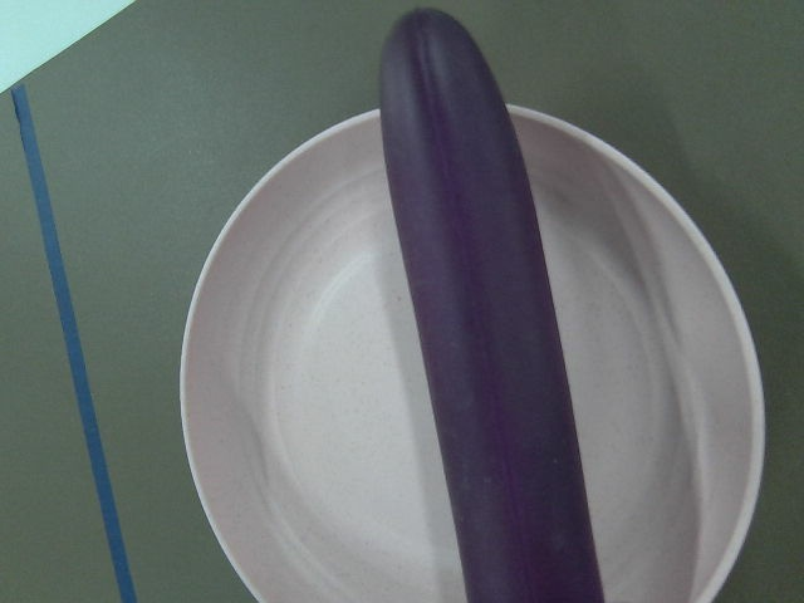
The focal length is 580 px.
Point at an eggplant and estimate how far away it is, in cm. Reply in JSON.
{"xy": [461, 200], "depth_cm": 15.6}
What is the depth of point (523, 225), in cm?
16.0
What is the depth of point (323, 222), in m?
0.23
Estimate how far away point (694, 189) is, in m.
0.19
